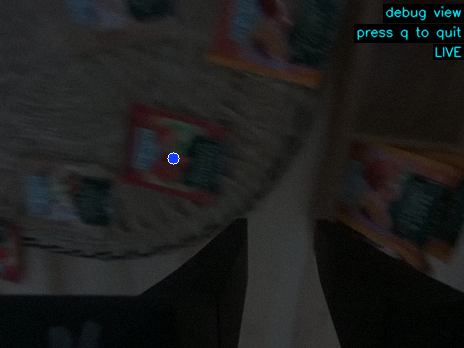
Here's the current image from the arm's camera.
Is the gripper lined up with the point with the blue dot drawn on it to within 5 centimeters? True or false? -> false
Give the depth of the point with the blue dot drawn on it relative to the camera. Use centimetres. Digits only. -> 23.5
